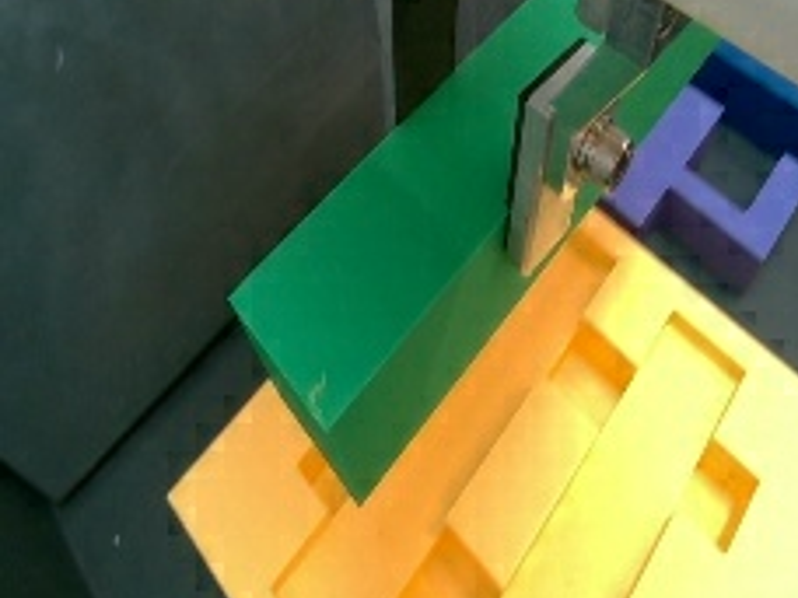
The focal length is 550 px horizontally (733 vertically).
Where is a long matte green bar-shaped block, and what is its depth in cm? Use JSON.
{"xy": [376, 305], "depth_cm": 12.3}
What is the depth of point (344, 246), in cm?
12.8
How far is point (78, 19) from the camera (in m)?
0.29
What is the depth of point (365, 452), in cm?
13.5
